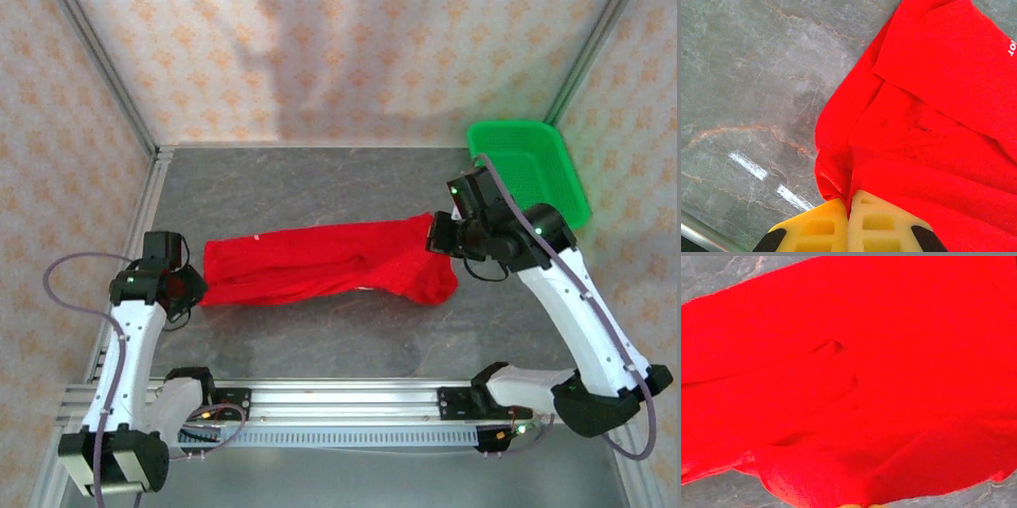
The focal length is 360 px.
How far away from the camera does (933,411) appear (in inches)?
13.11

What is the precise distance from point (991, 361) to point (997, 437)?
7.0cm

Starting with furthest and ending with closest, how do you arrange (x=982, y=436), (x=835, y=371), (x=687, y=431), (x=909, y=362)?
(x=687, y=431) > (x=835, y=371) > (x=909, y=362) > (x=982, y=436)

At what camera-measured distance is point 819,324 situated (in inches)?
15.21

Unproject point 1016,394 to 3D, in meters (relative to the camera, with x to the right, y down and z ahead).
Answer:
(0.151, 0.011, 0.317)

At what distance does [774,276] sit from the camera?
0.428 meters

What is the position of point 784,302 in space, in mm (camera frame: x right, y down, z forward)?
(-72, -89, 409)

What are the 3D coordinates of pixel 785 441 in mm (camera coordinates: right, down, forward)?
(-68, 64, 389)

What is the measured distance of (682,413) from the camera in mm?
462

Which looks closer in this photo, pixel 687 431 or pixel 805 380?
pixel 805 380

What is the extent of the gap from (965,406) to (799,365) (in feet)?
0.588

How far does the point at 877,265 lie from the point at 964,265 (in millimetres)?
88

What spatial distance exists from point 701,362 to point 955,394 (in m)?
0.309

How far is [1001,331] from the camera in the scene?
325 millimetres

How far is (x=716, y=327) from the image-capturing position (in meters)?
0.448

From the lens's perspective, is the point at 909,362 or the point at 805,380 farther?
the point at 805,380

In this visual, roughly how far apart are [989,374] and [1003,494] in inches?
4.84

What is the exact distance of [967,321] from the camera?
0.333 metres

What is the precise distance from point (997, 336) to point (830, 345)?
0.166m

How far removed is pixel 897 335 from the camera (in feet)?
1.165

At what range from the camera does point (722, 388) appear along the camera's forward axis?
1.455 ft

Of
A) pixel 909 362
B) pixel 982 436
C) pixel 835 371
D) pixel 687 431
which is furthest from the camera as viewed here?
pixel 687 431
